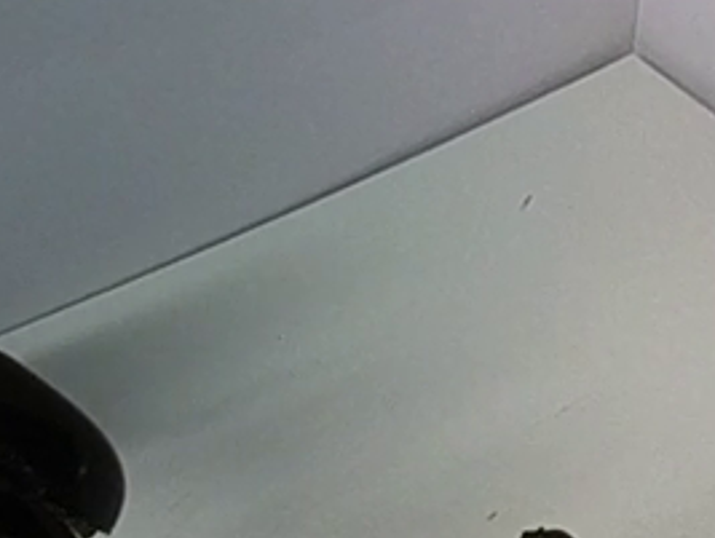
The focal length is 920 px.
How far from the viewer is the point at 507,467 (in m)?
0.548

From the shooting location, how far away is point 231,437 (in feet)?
1.882

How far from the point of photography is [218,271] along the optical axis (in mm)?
669

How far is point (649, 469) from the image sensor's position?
1.762ft

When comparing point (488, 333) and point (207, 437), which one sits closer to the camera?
point (207, 437)

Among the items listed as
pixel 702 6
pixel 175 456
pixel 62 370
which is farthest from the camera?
pixel 702 6

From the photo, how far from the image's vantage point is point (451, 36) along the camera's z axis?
679 millimetres

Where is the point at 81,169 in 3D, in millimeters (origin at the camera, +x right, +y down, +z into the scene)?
(-180, -64, 582)

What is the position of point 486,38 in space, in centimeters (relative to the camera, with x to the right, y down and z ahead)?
(10.3, -17.7, 70.2)

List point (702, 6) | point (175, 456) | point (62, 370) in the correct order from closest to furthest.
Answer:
point (175, 456) → point (62, 370) → point (702, 6)

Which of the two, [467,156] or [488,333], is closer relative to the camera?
[488,333]

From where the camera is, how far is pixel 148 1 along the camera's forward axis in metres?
0.529

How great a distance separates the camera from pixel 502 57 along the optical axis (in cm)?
72.4

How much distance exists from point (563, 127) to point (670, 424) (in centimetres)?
28.7

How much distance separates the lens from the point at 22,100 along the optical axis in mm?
526

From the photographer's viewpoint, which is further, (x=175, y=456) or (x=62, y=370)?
(x=62, y=370)

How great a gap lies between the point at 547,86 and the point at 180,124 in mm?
341

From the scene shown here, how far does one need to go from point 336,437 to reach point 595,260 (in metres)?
0.226

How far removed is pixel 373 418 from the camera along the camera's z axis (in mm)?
577

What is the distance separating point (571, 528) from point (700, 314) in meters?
0.184

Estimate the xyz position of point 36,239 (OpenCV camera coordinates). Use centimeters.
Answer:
(-21.7, -1.7, 59.8)

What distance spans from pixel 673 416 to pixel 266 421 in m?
0.257

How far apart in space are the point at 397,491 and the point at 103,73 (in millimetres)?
312
